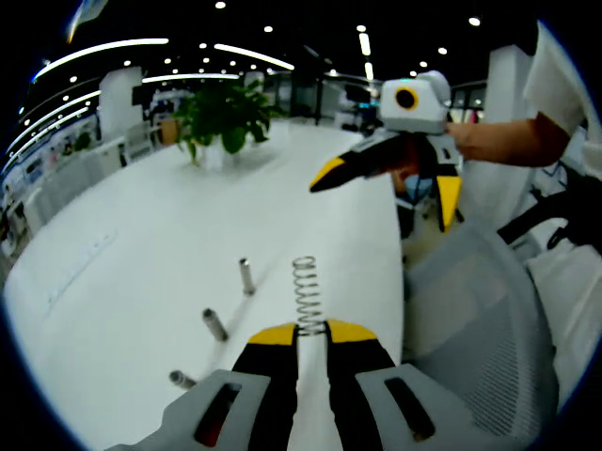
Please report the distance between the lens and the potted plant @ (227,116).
Around 472 mm.

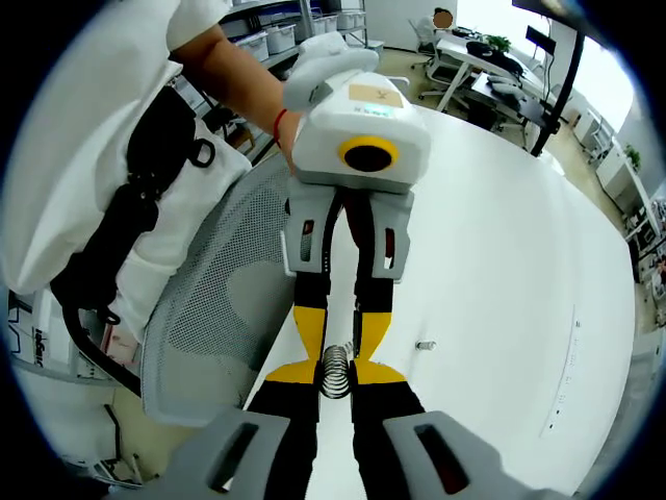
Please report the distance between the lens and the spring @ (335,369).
Around 107 mm.

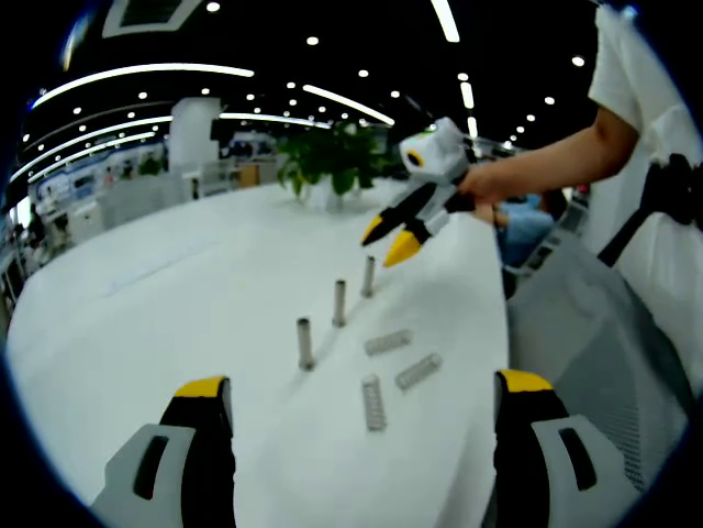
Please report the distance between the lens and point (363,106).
Around 4706 mm.

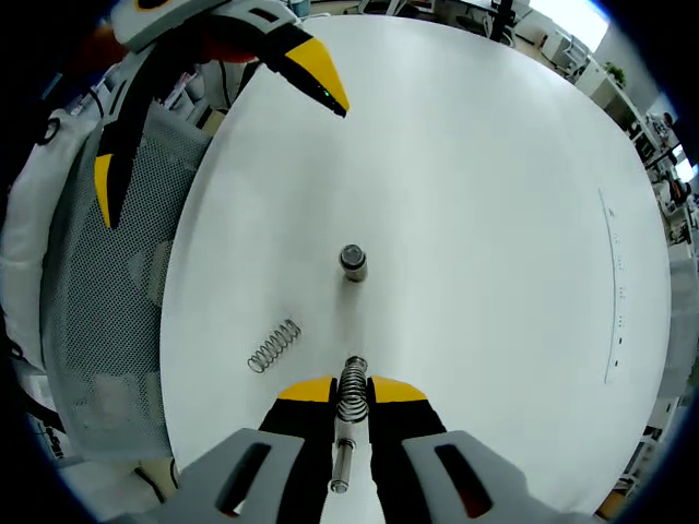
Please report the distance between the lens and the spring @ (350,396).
Around 99 mm.

